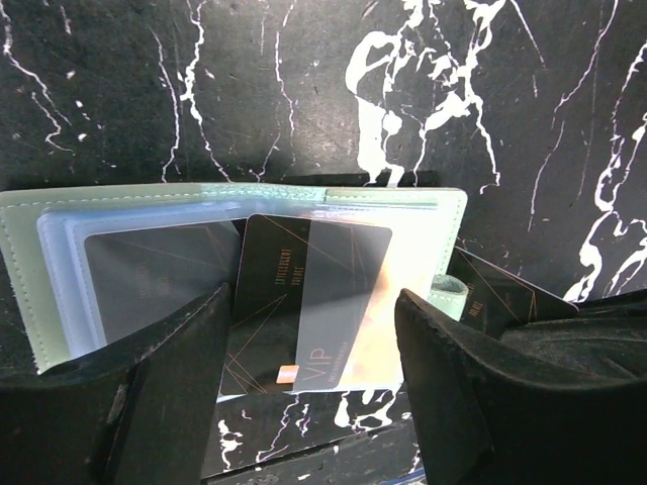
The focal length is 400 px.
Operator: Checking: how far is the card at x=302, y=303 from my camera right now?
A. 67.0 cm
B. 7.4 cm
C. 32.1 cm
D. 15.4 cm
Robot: D
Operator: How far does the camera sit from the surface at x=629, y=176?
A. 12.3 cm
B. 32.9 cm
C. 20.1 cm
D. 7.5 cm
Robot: C
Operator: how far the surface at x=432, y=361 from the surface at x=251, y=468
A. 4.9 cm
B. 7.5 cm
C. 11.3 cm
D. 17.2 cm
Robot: D
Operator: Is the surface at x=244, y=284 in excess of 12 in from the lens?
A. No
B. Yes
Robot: A
